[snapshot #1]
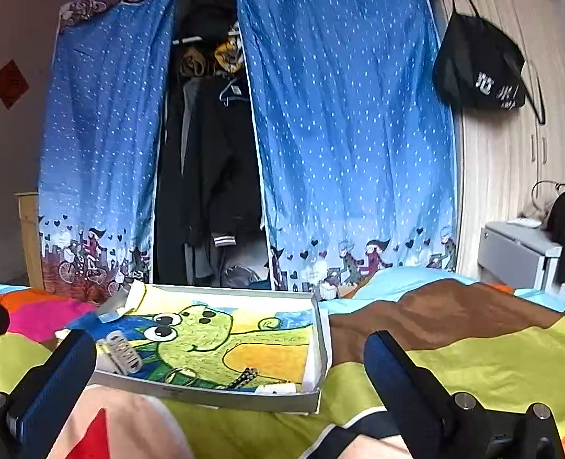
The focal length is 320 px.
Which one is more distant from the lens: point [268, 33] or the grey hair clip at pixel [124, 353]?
point [268, 33]

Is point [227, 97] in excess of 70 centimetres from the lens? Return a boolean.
true

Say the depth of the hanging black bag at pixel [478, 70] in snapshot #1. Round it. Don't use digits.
seventy-six centimetres

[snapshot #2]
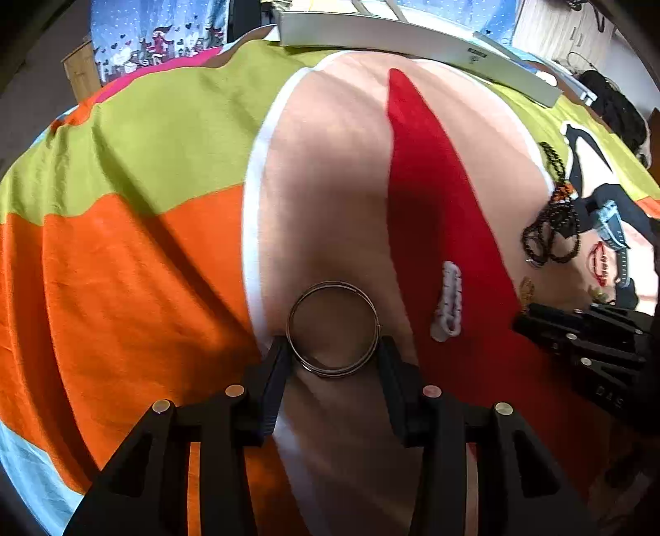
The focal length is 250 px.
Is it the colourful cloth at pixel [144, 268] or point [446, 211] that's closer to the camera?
the colourful cloth at pixel [144, 268]

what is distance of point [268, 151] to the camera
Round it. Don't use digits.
twelve centimetres

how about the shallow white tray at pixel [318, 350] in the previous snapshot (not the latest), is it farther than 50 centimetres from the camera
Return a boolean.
false

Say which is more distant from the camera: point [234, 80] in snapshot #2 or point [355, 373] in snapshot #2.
point [234, 80] in snapshot #2

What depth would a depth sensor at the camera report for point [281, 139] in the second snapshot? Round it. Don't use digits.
thirteen centimetres

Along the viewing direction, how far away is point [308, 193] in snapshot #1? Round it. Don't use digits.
one hundred three centimetres

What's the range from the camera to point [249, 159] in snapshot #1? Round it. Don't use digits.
one hundred eleven centimetres

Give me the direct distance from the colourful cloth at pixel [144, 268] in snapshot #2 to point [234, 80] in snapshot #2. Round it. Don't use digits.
sixteen centimetres

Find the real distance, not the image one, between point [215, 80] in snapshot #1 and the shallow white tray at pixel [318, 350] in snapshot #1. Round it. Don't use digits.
one hundred one centimetres

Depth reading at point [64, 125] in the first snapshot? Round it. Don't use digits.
one hundred nine centimetres

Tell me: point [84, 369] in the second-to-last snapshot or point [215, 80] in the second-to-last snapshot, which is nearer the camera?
point [84, 369] in the second-to-last snapshot

